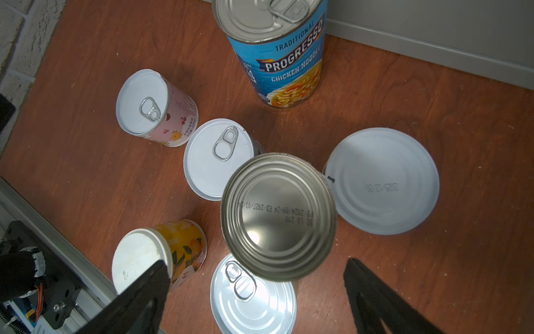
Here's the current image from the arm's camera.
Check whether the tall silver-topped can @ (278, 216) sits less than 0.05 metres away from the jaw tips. Yes
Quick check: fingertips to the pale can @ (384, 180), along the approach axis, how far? Something like 0.058 metres.
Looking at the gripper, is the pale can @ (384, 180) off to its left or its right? Right, judging by the image.
